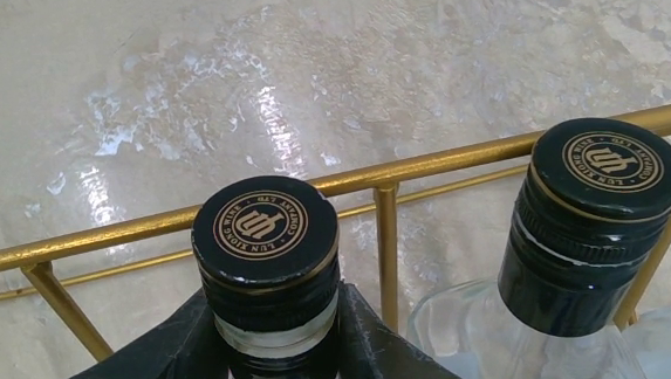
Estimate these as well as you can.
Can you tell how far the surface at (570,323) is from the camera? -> 4.8 inches
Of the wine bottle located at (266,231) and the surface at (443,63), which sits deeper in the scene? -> the surface at (443,63)
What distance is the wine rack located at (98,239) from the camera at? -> 4.3 inches
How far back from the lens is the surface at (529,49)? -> 13.3 inches
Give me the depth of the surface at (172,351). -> 3.5 inches
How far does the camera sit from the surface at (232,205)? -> 4.2 inches
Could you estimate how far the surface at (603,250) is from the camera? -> 4.1 inches
